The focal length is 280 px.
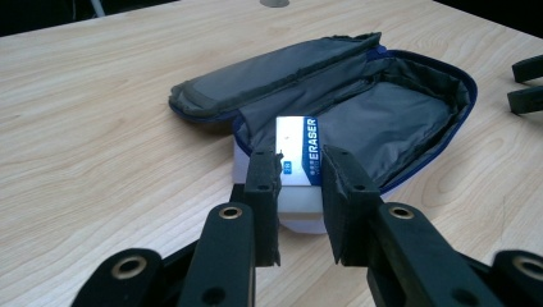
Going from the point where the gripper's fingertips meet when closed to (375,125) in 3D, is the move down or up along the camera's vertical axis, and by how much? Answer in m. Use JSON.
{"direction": "up", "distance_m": 0.033}

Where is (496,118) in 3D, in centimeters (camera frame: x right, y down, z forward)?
(23.0, -3.6, 28.2)

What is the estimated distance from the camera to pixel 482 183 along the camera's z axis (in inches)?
8.91

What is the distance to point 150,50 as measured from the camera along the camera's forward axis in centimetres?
34.2

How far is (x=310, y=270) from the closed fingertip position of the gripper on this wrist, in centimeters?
9.2

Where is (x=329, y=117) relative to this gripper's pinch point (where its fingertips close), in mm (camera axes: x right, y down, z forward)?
(44, -41, 144)

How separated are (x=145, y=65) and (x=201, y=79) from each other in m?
0.099

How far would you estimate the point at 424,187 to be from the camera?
0.726ft

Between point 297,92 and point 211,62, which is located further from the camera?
point 211,62

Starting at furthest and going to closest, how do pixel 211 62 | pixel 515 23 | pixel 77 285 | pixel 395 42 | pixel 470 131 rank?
pixel 515 23 → pixel 395 42 → pixel 211 62 → pixel 470 131 → pixel 77 285

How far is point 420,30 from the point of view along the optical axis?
0.414 metres

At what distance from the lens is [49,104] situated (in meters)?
0.268

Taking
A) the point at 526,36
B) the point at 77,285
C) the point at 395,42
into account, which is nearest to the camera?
the point at 77,285

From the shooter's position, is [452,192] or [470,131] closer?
[452,192]

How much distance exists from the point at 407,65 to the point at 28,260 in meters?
0.351

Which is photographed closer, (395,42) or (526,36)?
(395,42)

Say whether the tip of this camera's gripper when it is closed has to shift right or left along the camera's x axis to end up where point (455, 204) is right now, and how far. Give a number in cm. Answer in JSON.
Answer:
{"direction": "right", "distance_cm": 13.1}

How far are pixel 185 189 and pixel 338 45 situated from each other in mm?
205

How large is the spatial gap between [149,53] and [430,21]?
1.388 ft

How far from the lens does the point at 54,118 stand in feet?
0.838

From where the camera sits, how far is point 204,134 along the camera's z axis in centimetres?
25.0

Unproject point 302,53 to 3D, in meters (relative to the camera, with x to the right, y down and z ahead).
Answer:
(0.031, -0.101, 0.278)

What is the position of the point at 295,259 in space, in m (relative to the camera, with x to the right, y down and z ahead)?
(0.015, 0.068, 0.180)

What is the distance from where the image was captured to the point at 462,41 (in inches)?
15.53

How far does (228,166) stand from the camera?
22.7 centimetres

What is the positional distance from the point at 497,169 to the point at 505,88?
0.471ft

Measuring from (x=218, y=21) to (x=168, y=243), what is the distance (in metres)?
0.336
